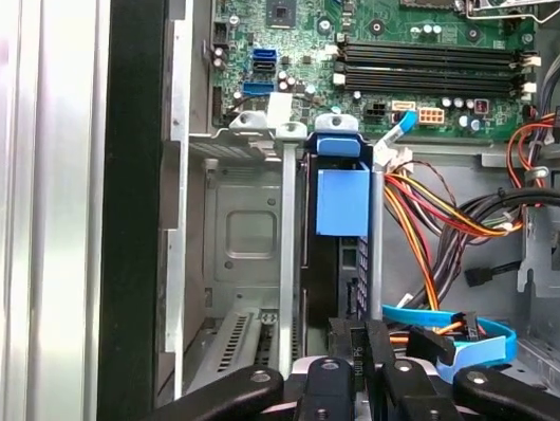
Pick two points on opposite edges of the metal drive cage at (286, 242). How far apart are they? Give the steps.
Real size: about 9.9 cm
Edge pixels: (286, 123), (287, 370)
Size in the image = sqrt((287 - 286)^2 + (370 - 123)^2) = 247 px
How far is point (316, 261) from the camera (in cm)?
16.9
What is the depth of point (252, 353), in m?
0.229
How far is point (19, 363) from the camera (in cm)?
30.5
